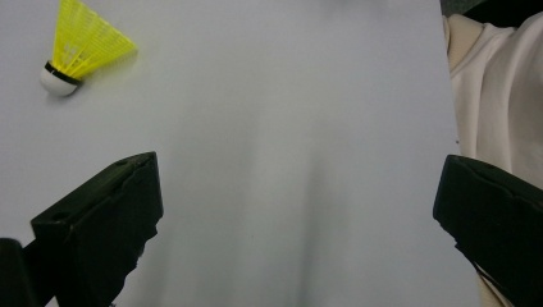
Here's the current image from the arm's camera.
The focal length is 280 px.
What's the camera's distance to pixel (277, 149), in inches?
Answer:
Around 8.6in.
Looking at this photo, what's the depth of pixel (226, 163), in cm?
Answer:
Around 21.7cm.
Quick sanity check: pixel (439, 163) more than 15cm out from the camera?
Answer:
Yep.
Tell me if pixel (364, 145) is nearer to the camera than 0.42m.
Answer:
Yep.
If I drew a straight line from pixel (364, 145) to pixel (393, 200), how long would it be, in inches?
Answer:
Around 1.8in.
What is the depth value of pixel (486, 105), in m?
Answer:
Around 0.247m.
